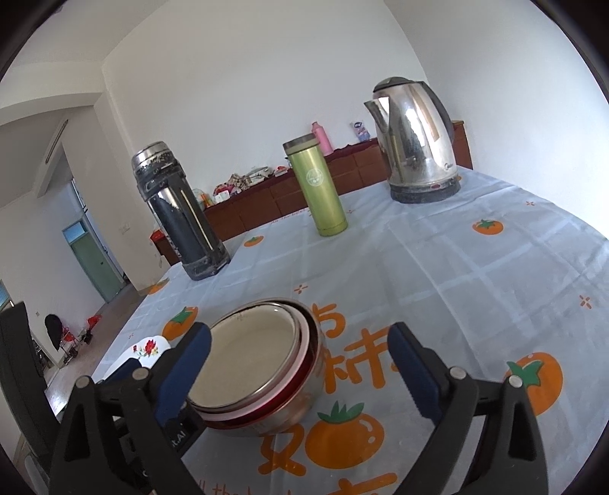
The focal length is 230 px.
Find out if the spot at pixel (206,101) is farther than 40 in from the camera yep
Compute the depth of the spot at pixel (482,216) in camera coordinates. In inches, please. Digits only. 10.7
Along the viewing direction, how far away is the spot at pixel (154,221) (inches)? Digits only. 109.3
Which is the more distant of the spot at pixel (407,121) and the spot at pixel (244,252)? spot at pixel (244,252)
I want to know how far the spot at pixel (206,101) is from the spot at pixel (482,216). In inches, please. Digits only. 109.4
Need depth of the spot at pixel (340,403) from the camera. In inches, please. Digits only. 6.2
